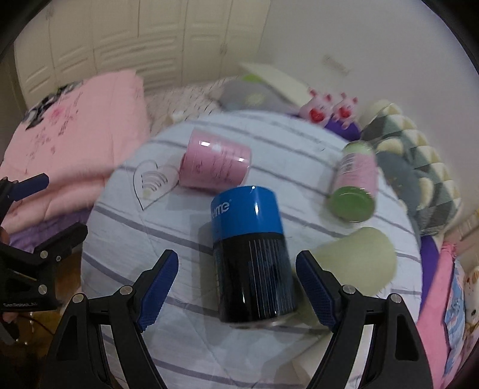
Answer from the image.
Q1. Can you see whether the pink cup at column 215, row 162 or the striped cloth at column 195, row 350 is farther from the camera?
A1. The pink cup

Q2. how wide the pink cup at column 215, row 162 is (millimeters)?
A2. Around 72 millimeters

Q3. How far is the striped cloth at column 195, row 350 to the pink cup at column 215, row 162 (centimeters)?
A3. Around 19.6 centimeters

